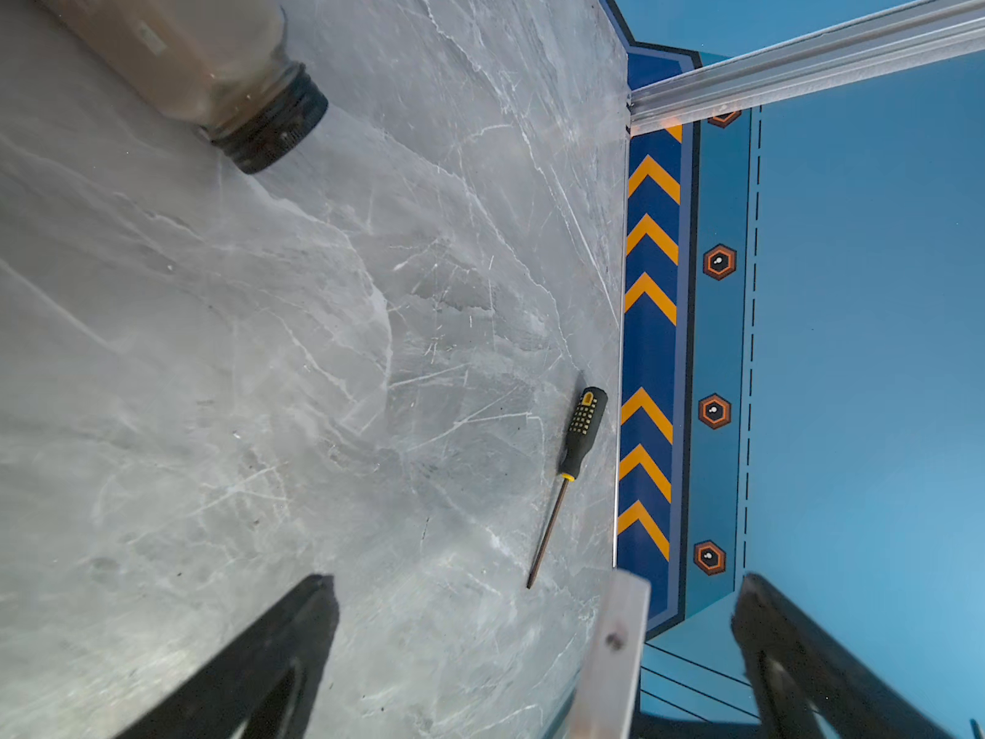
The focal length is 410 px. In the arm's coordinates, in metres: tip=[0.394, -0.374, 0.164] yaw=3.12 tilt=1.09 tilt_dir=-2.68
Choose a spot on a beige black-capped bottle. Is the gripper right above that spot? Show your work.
Beige black-capped bottle: at (199, 55)
Going straight down, the gripper lands at: (221, 489)
Offset right in the image ≈ -0.020 m
Offset up in the image ≈ 0.135 m
Image right, in the arm's axes = (cos(yaw), sin(yaw)) = (cos(3.12), sin(3.12)) = (-1.000, 0.022)
Image up, in the arm's axes = (-sin(yaw), cos(yaw)) = (-0.022, -1.000)
Move = offset right × image right + offset up × image up = -0.020 × (-1.000, 0.022) + 0.135 × (-0.022, -1.000) = (0.017, -0.135) m
Goal = tip + move = (0.394, -0.374) + (0.017, -0.135) = (0.411, -0.509) m
Length of the move = √(0.017² + (-0.135)²) = 0.136 m
Lined up (within 0.02 m)? 0.136 ≥ 0.02, so no
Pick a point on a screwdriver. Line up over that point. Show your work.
Screwdriver: at (593, 401)
Going straight down, the gripper lands at: (221, 489)
Offset right in the image ≈ 0.319 m
Offset up in the image ≈ -0.002 m
Image right, in the arm's axes = (cos(yaw), sin(yaw)) = (cos(3.12), sin(3.12)) = (-1.000, 0.022)
Image up, in the arm's axes = (-sin(yaw), cos(yaw)) = (-0.022, -1.000)
Move = offset right × image right + offset up × image up = 0.319 × (-1.000, 0.022) + (-0.002) × (-0.022, -1.000) = (-0.319, 0.009) m
Goal = tip + move = (0.394, -0.374) + (-0.319, 0.009) = (0.075, -0.365) m
Length of the move = √((-0.319)² + 0.009²) = 0.319 m
Lined up before the move (within 0.02 m)? 0.319 ≥ 0.02, so no
